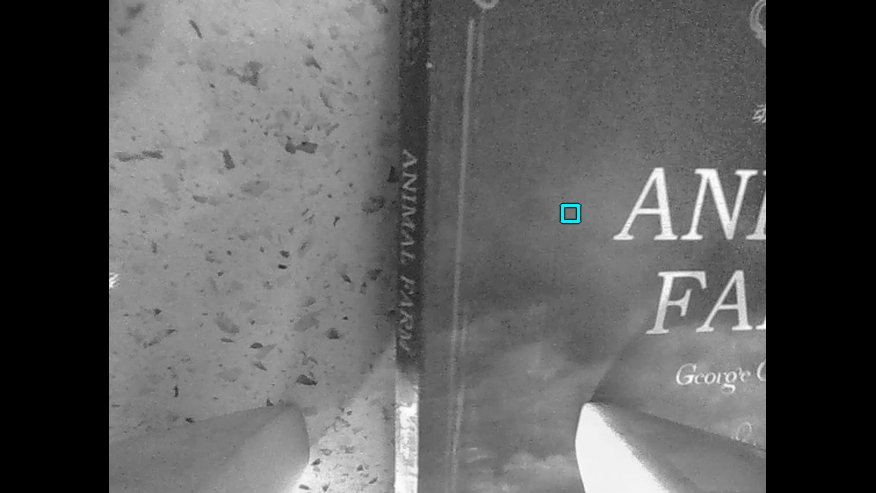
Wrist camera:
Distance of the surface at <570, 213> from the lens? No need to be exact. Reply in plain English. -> Close to 0.07 m.
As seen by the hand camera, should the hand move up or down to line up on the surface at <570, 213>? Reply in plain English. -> Go up.
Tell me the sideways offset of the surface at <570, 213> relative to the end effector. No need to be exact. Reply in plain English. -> Close to 0.02 m right.
